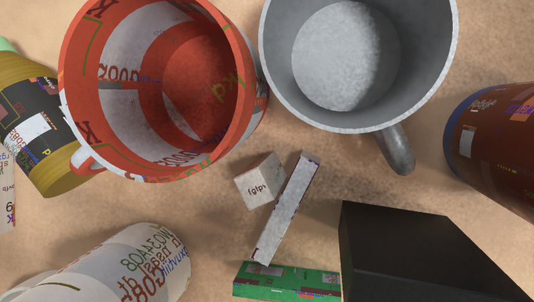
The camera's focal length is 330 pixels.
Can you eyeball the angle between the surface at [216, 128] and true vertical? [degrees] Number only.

90

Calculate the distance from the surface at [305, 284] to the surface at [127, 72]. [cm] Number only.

17.1

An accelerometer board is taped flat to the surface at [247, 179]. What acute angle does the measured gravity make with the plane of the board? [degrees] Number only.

90

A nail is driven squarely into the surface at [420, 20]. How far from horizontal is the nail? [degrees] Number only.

4

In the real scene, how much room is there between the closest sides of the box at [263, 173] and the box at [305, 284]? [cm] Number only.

5.9

